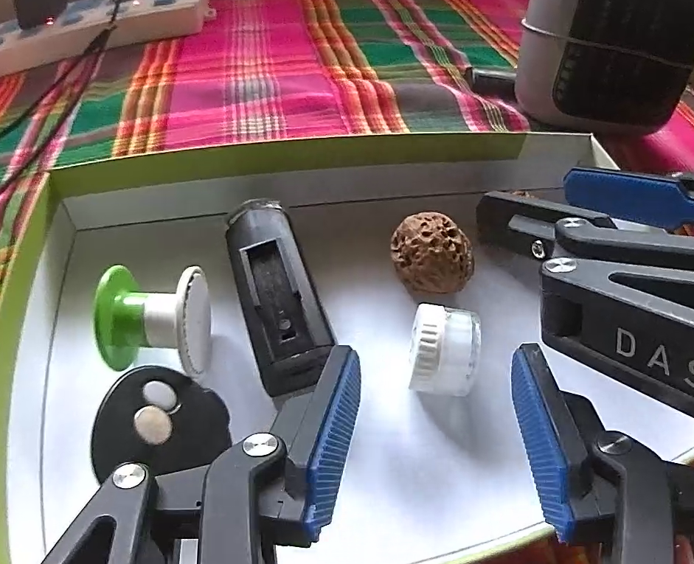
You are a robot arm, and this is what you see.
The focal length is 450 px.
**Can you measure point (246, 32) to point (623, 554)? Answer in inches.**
Approximately 13.9 inches

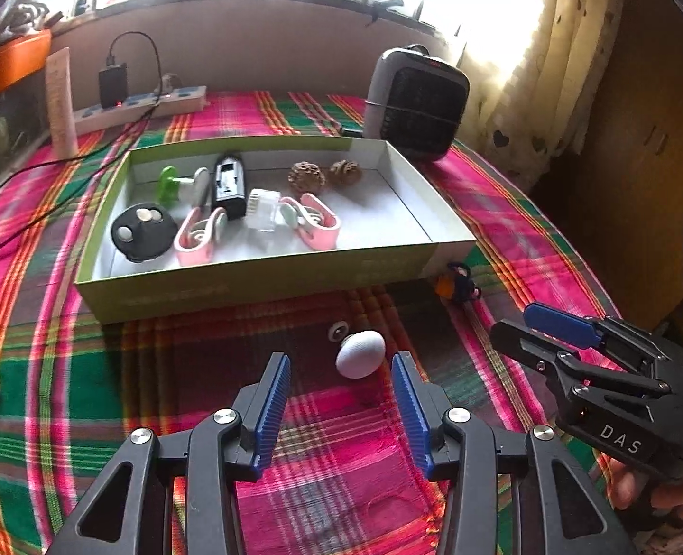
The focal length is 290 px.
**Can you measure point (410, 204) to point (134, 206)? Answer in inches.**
Approximately 8.5 inches

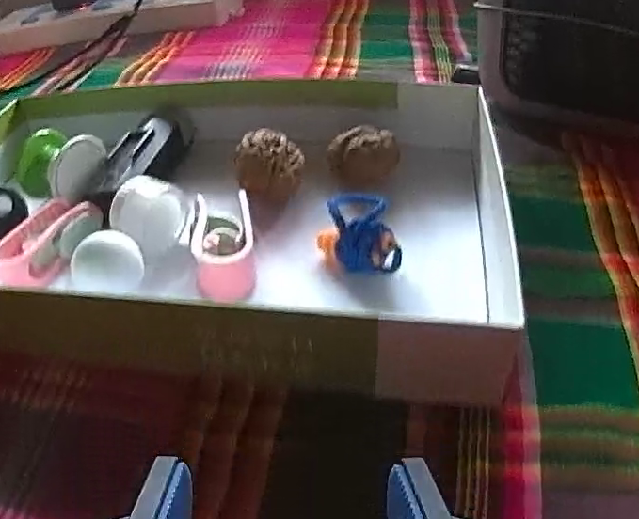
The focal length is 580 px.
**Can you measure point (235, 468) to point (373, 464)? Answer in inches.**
Approximately 1.5 inches

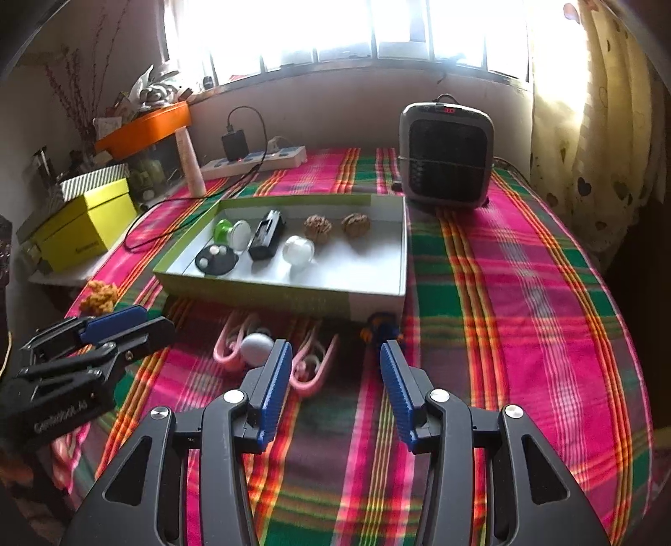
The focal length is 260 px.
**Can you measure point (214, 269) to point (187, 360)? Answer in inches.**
Approximately 3.7 inches

